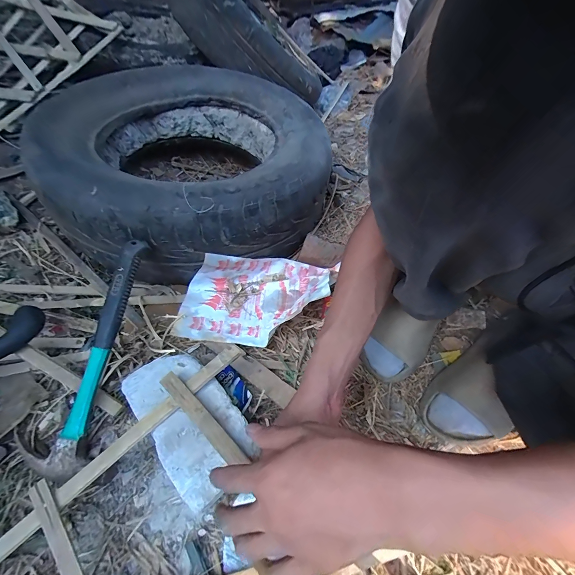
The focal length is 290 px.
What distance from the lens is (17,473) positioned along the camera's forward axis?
367mm

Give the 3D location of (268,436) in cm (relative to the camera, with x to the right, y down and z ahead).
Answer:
(-1.7, 12.9, 25.2)

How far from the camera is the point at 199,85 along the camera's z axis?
0.763 m

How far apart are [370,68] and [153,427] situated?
1.747 metres

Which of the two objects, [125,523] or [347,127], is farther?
[347,127]

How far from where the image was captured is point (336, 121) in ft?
3.621

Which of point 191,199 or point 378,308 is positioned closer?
point 378,308

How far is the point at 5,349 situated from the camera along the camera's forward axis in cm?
42.4

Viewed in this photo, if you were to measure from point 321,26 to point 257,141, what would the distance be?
1442mm

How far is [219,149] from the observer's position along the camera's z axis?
36.56 inches

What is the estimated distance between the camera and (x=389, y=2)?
1.849 m

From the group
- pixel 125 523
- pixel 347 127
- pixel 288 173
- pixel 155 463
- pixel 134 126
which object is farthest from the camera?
pixel 347 127

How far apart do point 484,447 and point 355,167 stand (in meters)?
0.765

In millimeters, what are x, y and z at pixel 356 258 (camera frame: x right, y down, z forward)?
(86, -36, 363)

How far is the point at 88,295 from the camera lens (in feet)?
1.821

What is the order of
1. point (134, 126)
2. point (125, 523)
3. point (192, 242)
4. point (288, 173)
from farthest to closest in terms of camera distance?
point (134, 126), point (288, 173), point (192, 242), point (125, 523)

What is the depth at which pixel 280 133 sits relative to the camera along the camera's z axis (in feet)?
2.170

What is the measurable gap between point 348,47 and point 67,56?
51.48 inches

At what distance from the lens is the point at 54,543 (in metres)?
0.288

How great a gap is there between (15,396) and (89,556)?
0.819ft

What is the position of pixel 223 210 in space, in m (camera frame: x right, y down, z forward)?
(-0.101, -0.123, 0.460)

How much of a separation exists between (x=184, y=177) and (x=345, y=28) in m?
1.455

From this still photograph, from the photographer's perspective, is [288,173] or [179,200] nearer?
[179,200]
